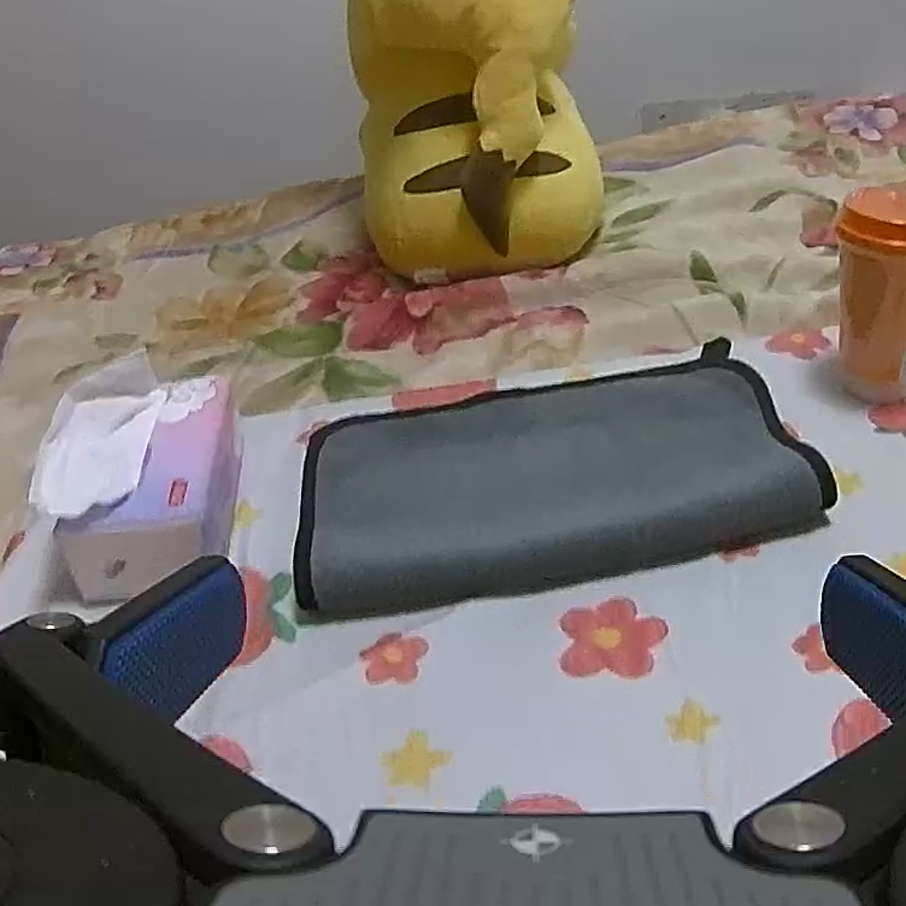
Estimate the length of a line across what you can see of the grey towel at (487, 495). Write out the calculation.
True span ≈ 31.1 cm
Edges: (298, 536), (785, 432)
Span in the image = √((785 − 298)² + (536 − 432)²) = 498 px
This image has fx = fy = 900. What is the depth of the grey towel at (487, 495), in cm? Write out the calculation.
Distance = focal length × true span ÷ span in the image = 900 × 31.1 ÷ 498 = 56.2 cm
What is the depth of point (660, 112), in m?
1.958
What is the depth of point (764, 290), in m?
0.802
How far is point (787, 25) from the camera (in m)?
1.911
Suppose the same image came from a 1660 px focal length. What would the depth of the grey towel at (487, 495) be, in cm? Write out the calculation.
Distance = focal length × true span ÷ span in the image = 1660 × 31.1 ÷ 498 = 103.7 cm
